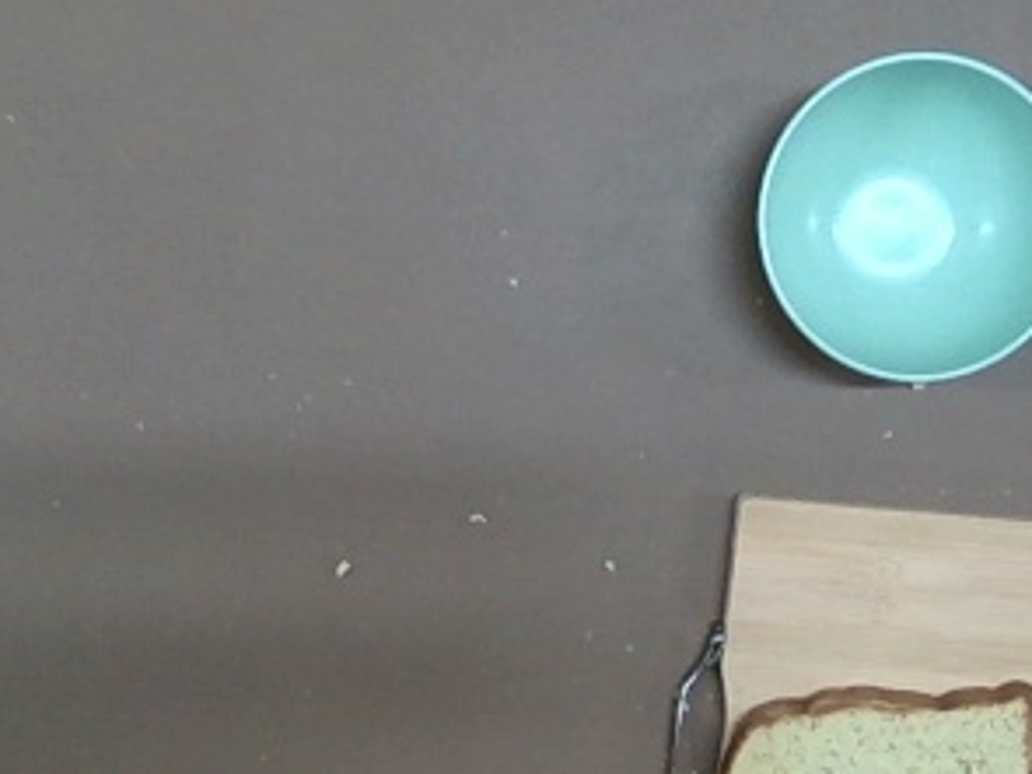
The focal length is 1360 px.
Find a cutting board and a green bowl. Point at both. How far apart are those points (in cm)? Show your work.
Cutting board: pixel (928, 604), depth ≈ 60.7 cm
Green bowl: pixel (921, 187), depth ≈ 58.8 cm
Gap in the image plane ≈ 18.4 cm
Depth gap = 60.7 - 58.8 = 1.9 cm
Straight-line distance = sqrt(gap in the image plane^2 + depth gap^2) = sqrt(18.4^2 + 1.9^2) = 18.5 cm
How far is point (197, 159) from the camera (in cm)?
60.3
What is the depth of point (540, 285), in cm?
60.6
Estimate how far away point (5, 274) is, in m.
0.610
